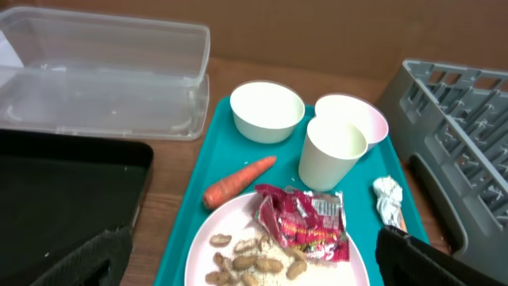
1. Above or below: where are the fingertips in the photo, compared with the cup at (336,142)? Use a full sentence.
The fingertips appear below the cup at (336,142) in the photo.
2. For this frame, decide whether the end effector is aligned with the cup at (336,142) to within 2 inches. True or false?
False
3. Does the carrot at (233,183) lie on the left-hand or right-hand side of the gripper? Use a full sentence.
The carrot at (233,183) is positioned to the gripper's left.
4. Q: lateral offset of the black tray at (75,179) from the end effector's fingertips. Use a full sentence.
The sideways correction needed to align the end effector with the black tray is 8.9 inches left.
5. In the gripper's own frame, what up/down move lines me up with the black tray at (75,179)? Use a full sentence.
The gripper's vertical error to the black tray at (75,179), expressed in its own frame, is 4.3 inches down.
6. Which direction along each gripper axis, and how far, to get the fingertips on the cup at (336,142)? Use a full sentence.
In the gripper's frame, the offset from the fingertips to the cup at (336,142) is 4.4 inches right, 3.3 inches down and 9.8 inches forward.
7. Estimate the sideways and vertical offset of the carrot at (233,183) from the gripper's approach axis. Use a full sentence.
To line the gripper up with the carrot at (233,183) in its own frame, it should move 1.0 inches left and 4.4 inches down.
